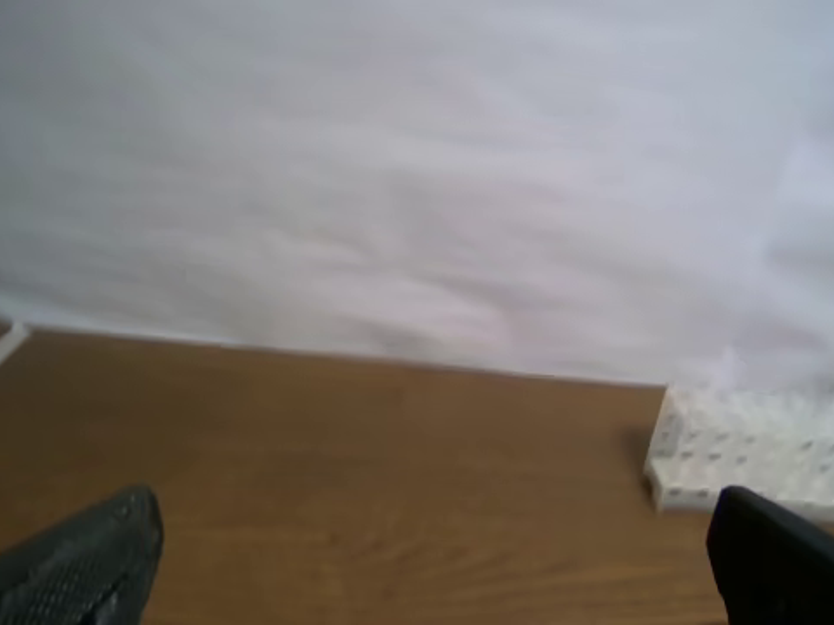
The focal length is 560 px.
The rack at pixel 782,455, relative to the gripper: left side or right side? right
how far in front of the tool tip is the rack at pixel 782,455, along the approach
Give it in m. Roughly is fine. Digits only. 0.28
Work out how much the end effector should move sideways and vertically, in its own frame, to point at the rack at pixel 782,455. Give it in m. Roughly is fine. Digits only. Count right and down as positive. [0.27, 0.22]
